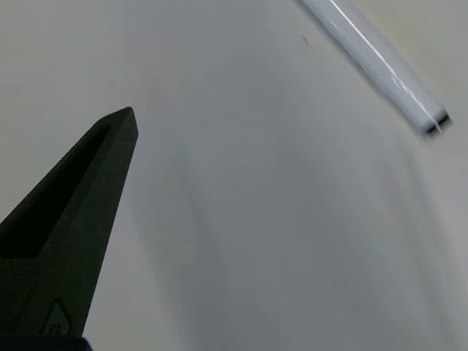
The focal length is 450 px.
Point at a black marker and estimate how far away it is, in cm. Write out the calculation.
Position in the image: (331, 9)
Edges: (319, 22), (344, 0)
Size in the image = sqrt((344 - 319)**2 + (22 - 0)**2) = 33 px
Real size ~ 1.7 cm
Depth = focal length * real size / size in the image = 450 * 1.7 / 33 = 23.2 cm
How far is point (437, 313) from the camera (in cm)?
21.3
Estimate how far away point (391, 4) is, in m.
0.230
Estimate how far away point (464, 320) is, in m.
0.211
